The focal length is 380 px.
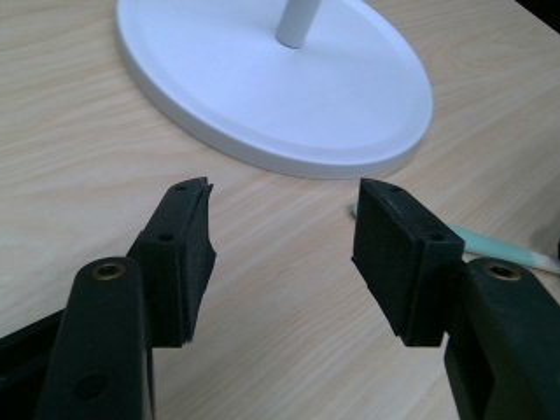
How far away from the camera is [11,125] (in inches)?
6.26

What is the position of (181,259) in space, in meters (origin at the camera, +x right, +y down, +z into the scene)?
(-0.020, 0.010, 0.077)

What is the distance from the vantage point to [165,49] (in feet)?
0.661

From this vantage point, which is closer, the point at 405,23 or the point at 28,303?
the point at 28,303

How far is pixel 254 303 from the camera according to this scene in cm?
15.3

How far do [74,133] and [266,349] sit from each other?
127mm

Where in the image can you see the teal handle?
(492, 251)

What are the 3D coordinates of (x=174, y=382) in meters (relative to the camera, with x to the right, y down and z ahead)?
(-0.036, 0.059, 0.128)

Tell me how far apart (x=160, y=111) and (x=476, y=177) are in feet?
0.655

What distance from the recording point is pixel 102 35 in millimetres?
207

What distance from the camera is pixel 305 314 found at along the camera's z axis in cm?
15.9

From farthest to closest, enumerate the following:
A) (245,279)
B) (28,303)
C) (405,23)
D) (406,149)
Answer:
(405,23)
(406,149)
(245,279)
(28,303)

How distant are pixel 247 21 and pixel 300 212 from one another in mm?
138

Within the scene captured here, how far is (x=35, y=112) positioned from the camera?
16.7cm

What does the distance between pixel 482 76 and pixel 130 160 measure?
12.11 inches

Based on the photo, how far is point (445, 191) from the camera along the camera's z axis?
23.3 cm

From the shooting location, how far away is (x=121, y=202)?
157 mm

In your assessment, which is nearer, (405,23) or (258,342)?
(258,342)
